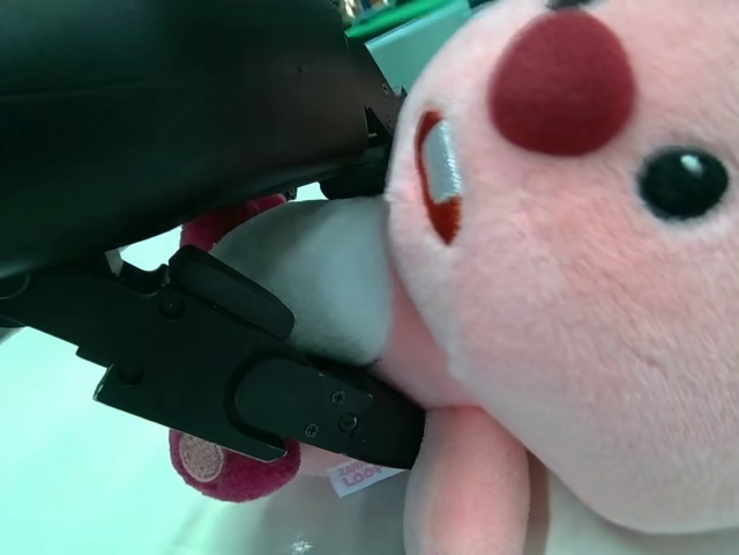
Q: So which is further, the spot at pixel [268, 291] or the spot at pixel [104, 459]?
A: The spot at pixel [104, 459].
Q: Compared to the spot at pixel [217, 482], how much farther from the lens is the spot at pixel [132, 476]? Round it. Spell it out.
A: Seven centimetres.
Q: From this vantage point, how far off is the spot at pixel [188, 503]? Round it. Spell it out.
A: Fifteen centimetres.
